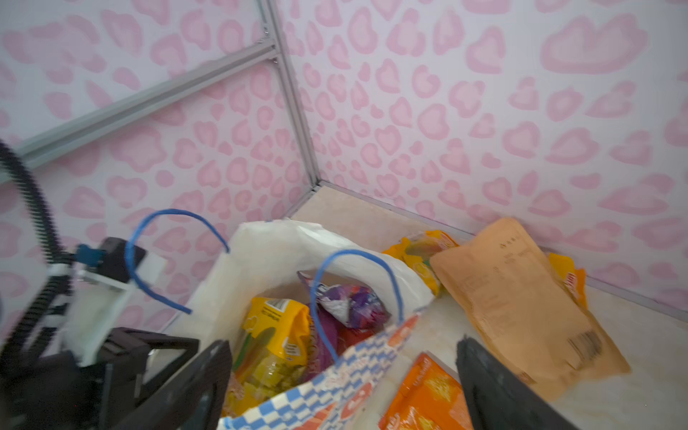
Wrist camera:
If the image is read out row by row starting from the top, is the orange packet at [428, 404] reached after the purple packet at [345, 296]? Yes.
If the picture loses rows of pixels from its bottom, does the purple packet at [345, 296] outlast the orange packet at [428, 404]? Yes.
